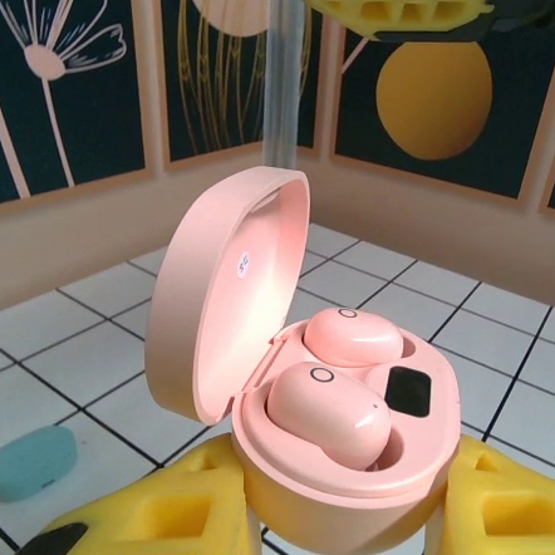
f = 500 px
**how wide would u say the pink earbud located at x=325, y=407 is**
about 12 millimeters

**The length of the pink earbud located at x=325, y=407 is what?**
about 21 millimeters

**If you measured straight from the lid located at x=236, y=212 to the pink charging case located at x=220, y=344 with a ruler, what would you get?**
about 33 millimeters

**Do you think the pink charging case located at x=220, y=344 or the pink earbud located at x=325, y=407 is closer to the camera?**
the pink earbud

